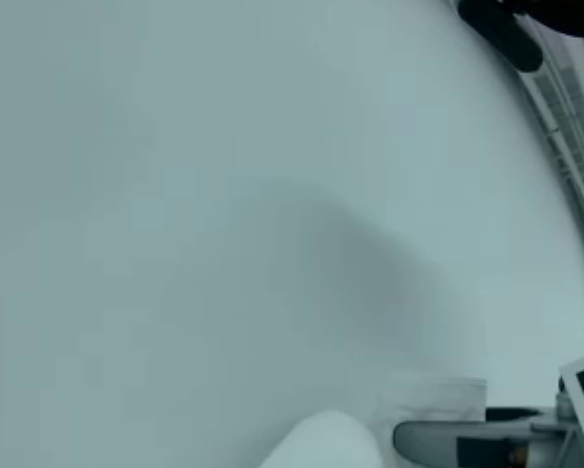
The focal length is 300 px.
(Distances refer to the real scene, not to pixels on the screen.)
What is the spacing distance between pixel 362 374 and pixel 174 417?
0.175 metres

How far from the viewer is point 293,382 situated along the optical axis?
0.222 metres

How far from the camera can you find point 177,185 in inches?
8.89

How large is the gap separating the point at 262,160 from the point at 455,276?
1.004 ft

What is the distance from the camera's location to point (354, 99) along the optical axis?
1.194 ft

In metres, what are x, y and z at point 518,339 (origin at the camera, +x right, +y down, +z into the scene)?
(0.461, 0.192, 0.469)

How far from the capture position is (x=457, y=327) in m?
0.361

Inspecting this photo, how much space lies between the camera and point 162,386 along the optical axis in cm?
17.7

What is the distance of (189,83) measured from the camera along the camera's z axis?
10.08 inches

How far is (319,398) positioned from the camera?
22.8cm

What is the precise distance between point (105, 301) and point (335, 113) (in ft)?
0.934

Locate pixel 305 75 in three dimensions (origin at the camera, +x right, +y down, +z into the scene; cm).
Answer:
(1.0, -17.4, 33.1)

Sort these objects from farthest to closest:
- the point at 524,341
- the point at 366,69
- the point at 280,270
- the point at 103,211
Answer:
the point at 524,341 → the point at 366,69 → the point at 280,270 → the point at 103,211

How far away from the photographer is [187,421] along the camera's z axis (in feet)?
0.576

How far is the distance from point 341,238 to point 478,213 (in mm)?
339

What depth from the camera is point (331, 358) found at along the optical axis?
9.67 inches

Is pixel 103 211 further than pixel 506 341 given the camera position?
No

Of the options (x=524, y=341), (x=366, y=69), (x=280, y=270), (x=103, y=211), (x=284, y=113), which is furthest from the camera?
(x=524, y=341)

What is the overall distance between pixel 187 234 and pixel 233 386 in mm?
113

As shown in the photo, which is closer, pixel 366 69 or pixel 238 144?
pixel 238 144

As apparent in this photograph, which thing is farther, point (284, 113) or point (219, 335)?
point (284, 113)

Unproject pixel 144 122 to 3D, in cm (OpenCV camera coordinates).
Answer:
(-11.0, -8.6, 22.7)

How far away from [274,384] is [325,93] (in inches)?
12.00
